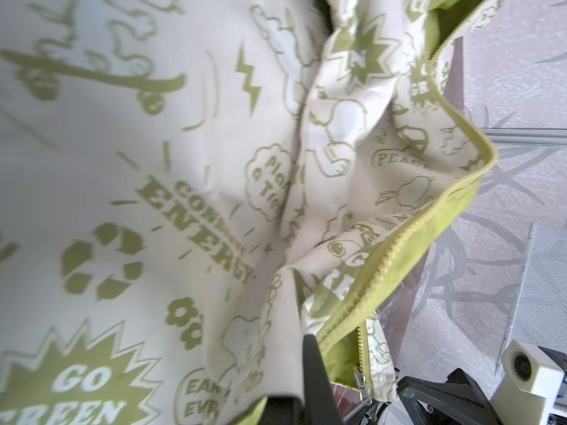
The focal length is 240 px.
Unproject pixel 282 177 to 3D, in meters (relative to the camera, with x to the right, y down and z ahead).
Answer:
(0.000, -0.019, 0.142)

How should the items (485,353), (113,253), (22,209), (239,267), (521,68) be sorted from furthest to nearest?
(485,353), (521,68), (239,267), (113,253), (22,209)

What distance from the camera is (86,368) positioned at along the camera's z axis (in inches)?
4.01

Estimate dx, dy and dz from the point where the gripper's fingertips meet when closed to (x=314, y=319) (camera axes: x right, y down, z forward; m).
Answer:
(0.007, -0.008, 0.007)

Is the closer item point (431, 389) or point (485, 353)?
point (431, 389)

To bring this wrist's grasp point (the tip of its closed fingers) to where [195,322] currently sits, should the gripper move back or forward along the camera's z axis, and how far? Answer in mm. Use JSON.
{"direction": "forward", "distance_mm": 34}

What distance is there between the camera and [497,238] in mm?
633

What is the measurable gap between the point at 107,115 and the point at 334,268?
106mm

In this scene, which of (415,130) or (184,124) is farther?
(415,130)

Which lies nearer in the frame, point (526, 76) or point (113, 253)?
point (113, 253)

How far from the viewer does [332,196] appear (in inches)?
5.70

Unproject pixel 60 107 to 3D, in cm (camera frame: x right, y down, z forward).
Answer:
(-6.6, -2.9, 7.7)

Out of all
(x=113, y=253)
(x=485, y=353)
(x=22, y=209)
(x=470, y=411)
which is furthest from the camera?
(x=485, y=353)

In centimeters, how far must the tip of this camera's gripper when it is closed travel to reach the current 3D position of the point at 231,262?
4.9

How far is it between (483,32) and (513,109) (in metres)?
0.26

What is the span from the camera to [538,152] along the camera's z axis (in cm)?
62.4

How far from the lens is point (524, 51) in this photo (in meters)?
0.46

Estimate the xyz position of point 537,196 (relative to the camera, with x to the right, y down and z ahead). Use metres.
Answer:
(0.701, -0.042, 0.602)

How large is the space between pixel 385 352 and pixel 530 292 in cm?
60.7

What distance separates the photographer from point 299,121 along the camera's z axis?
138 millimetres

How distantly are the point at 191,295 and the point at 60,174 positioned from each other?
0.07 metres

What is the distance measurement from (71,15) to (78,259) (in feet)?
0.24

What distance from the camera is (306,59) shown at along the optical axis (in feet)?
0.44

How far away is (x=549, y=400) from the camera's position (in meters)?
0.18

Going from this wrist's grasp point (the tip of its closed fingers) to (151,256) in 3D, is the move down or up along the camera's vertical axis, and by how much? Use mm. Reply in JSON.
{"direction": "up", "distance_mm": 33}

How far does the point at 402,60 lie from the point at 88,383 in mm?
210

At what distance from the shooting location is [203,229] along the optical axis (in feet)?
0.35
